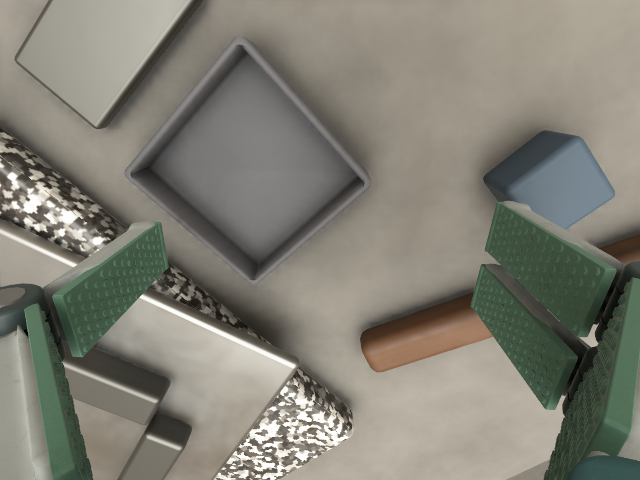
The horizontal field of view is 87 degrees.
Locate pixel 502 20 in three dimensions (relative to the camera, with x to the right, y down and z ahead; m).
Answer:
(0.096, -0.115, 0.177)

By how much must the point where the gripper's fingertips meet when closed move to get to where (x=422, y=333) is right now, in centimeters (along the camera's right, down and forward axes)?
(6.8, 5.8, 5.4)

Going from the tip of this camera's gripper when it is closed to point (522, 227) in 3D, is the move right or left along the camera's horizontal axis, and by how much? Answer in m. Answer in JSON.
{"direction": "right", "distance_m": 0.084}

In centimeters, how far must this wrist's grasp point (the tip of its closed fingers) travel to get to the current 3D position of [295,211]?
5.1

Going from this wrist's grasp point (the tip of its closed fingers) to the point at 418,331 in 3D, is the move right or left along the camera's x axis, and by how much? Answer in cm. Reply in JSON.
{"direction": "right", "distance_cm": 6.5}

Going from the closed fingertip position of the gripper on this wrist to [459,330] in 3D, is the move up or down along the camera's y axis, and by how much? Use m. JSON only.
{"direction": "down", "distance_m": 0.055}

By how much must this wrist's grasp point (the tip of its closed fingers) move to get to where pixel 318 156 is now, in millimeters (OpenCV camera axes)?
(-3, -56, 27)

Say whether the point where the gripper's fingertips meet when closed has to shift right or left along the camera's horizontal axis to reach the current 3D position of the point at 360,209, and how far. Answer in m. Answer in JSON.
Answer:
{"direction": "right", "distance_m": 0.025}

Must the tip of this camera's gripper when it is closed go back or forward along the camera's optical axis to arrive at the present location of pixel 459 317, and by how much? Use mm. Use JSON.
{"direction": "forward", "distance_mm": 50}

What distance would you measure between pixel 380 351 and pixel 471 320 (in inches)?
2.53

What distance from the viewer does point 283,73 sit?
18.9 cm

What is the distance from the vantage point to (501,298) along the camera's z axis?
157 mm

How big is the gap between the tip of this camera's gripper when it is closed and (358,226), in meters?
0.057

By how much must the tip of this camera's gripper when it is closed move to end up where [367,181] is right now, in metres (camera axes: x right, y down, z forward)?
(0.024, -0.038, 0.011)

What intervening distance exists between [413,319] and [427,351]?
0.023m

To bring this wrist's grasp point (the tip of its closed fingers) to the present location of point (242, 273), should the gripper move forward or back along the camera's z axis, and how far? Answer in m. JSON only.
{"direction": "forward", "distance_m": 0.036}

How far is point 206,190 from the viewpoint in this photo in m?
0.212

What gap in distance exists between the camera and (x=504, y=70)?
18.7 cm

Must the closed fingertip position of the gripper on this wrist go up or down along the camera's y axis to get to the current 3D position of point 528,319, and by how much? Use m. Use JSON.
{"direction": "down", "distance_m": 0.027}

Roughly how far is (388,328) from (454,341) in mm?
45
